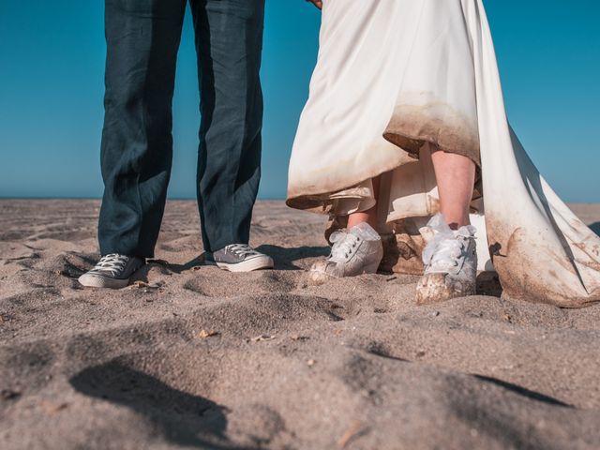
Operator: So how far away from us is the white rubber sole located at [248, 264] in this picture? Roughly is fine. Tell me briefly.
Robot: The white rubber sole located at [248, 264] is at a depth of 6 feet.
